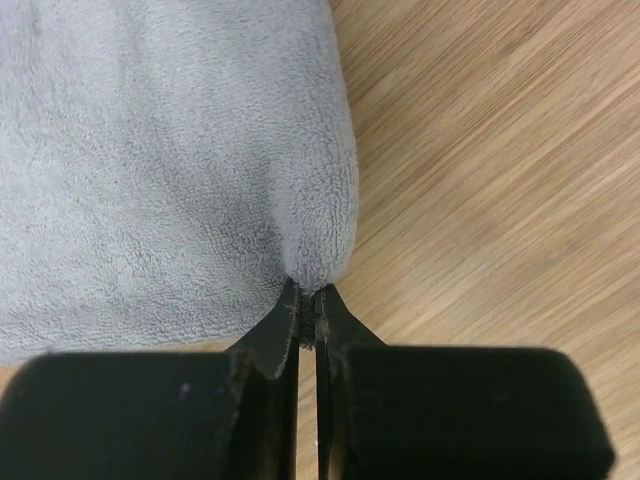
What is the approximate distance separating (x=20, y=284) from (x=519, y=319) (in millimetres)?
199

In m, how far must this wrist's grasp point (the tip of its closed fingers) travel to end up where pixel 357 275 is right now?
0.018

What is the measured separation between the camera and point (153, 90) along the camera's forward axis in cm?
13.8

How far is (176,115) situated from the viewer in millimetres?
139

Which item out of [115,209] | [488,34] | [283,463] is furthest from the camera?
[115,209]

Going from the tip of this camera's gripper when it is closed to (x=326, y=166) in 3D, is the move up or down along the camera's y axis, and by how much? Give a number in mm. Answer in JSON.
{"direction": "up", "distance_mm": 44}

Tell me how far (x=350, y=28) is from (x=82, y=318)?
15.2 cm

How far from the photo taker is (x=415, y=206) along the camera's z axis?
14.3 cm

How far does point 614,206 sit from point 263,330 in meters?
0.129

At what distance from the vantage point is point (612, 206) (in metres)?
0.136

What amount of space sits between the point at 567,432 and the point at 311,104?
12.1 cm

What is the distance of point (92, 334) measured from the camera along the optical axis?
0.525 feet

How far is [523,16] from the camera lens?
0.126 meters

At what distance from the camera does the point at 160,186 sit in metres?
0.146

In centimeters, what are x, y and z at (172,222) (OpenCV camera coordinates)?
(-5.6, -0.7, 14.8)

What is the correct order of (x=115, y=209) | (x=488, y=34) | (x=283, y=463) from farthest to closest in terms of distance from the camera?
(x=115, y=209) → (x=488, y=34) → (x=283, y=463)

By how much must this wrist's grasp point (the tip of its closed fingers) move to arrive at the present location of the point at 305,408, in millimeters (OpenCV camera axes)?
(-3, 53, 17)

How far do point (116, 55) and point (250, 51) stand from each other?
1.87 inches

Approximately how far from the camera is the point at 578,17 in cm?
12.5

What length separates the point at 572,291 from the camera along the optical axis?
0.473ft

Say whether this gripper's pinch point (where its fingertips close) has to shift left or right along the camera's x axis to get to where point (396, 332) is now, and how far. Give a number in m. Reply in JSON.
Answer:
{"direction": "right", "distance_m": 0.033}

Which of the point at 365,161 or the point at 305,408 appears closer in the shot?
the point at 365,161

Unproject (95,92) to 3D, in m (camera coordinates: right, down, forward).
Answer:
(-0.080, -0.053, 0.139)

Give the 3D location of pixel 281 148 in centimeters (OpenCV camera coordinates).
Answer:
(-1.4, -3.2, 13.6)

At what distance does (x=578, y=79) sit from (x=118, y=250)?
6.91 inches

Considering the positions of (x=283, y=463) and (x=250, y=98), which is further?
(x=250, y=98)

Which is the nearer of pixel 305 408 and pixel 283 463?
pixel 283 463
